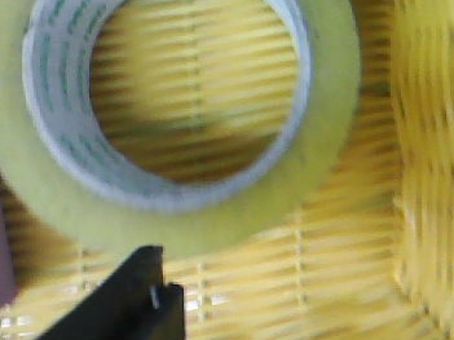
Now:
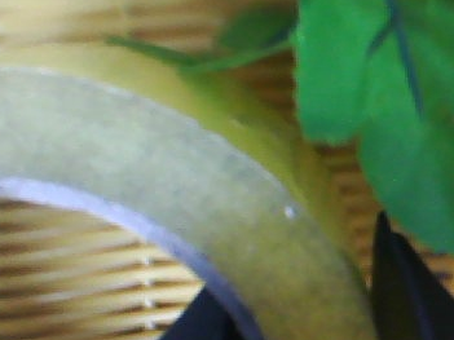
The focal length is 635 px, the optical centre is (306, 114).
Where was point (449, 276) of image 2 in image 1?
[391, 60]
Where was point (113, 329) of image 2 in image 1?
[162, 101]
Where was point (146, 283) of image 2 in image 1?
[186, 68]
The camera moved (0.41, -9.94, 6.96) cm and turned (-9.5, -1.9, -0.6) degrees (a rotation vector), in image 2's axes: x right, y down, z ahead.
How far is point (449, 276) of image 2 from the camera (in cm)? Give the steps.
Same point in image 1: (391, 60)
Lens distortion: small
Without the rotation = (391, 60) rotated by (9.5, 1.9, 0.6) degrees = (416, -48)
Parallax in y = -48 - 276 = -324 px
Pixels from centre = -48 - 114 = -162 px
Depth = (focal length * move down - pixels from centre * move ahead) / parallax = (635 * (-9.94) - (-162) * 6.96) / (-324) = (-6311.9 - (-1127.52)) / (-324) = -5184.38 / (-324) = 16.0 cm
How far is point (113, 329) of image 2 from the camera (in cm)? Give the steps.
Same point in image 1: (162, 101)
Lens distortion: small
Without the rotation = (162, 101) rotated by (9.5, 1.9, 0.6) degrees = (182, -7)
Parallax in y = -7 - 329 = -336 px
Pixels from centre = -7 - 114 = -121 px
Depth = (focal length * move down - pixels from centre * move ahead) / parallax = (635 * (-9.94) - (-121) * 6.96) / (-336) = (-6311.9 - (-842.16)) / (-336) = -5469.74 / (-336) = 16.3 cm
